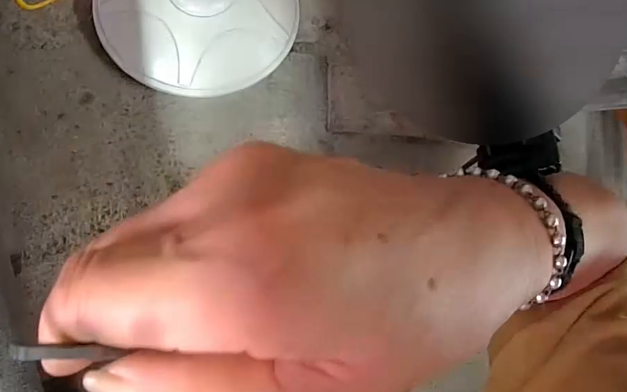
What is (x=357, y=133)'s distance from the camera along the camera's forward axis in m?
0.84

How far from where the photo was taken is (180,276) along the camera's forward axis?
0.230 feet

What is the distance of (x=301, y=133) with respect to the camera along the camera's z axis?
2.605 ft

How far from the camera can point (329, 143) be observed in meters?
0.83

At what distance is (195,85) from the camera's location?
2.200 feet

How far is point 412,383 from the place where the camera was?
9.6 cm

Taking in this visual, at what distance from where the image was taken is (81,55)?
628 mm

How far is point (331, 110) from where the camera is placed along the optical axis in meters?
0.81

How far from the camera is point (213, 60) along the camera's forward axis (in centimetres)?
67.1
